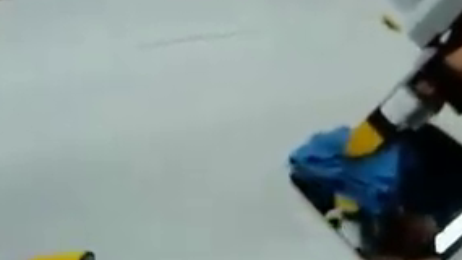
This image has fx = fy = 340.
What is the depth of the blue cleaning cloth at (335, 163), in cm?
32.4
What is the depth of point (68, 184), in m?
0.281
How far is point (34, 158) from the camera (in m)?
0.300
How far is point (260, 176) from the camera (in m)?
0.329
